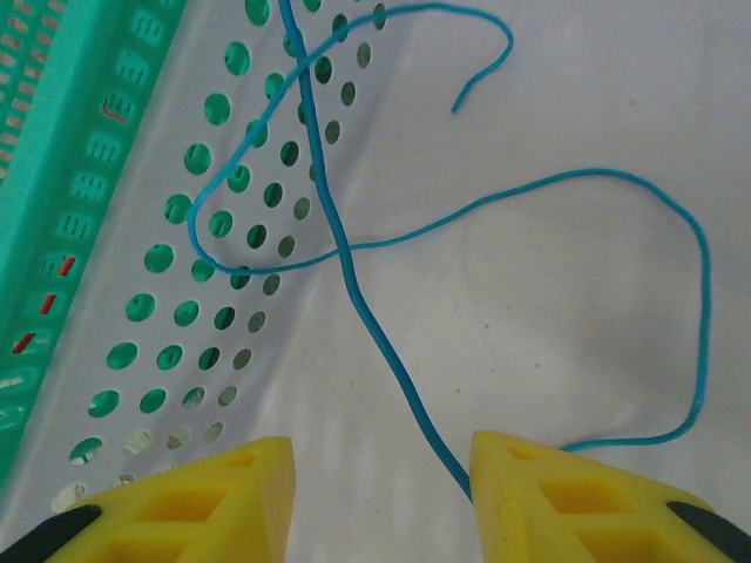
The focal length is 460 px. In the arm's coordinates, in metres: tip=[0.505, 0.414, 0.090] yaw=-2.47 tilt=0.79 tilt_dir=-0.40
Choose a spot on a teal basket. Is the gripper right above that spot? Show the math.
Teal basket: pixel (82, 61)
Going straight down, the gripper lands at: (465, 430)
Error right in the image ≈ -0.045 m
Error up in the image ≈ 0.080 m
Image right, in the arm's axes = (cos(yaw), sin(yaw)) = (cos(-2.47), sin(-2.47)) = (-0.783, -0.622)
Image up, in the arm's axes = (-sin(yaw), cos(yaw)) = (0.622, -0.783)
Move = error right × image right + error up × image up = -0.045 × (-0.783, -0.622) + 0.080 × (0.622, -0.783) = (0.085, -0.035) m
Goal = tip + move = (0.505, 0.414) + (0.085, -0.035) = (0.590, 0.379) m
Length of the move = √(0.085² + (-0.035)²) = 0.092 m
Lined up (within 0.02 m)? 0.092 ≥ 0.02, so no
